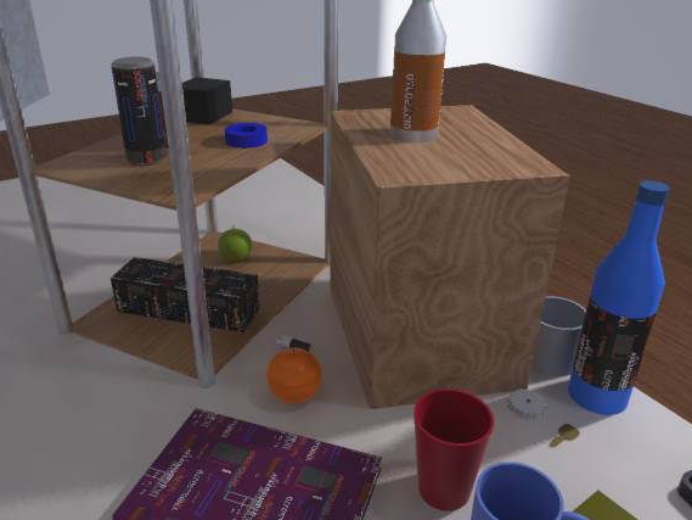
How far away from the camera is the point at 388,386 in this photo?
2.568ft

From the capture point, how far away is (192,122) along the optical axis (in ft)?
3.25

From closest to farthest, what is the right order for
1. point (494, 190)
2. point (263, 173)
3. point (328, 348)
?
point (494, 190) < point (328, 348) < point (263, 173)

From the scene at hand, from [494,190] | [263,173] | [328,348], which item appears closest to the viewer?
[494,190]

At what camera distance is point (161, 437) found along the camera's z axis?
29.47 inches

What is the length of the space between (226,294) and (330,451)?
30.0 cm

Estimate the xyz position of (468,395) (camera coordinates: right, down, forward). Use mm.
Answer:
(132, 145, 663)

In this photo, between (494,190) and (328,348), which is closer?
(494,190)

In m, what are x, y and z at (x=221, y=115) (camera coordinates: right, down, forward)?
(-0.206, -0.241, 1.015)

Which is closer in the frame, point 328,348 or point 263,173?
point 328,348

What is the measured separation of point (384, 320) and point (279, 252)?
1.491ft

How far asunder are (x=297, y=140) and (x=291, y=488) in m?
0.50

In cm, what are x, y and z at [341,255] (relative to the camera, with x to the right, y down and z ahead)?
(-0.7, -0.7, 90.6)

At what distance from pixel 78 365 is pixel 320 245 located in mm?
489

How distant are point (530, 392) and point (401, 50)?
0.47 m

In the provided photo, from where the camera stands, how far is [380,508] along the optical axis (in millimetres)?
666

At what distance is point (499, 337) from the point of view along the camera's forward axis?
2.556 ft

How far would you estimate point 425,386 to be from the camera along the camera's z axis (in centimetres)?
79.5

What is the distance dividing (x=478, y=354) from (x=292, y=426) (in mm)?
251

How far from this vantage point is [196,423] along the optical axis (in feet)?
2.45

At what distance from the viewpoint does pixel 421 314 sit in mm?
737

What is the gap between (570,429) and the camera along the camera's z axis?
2.517ft
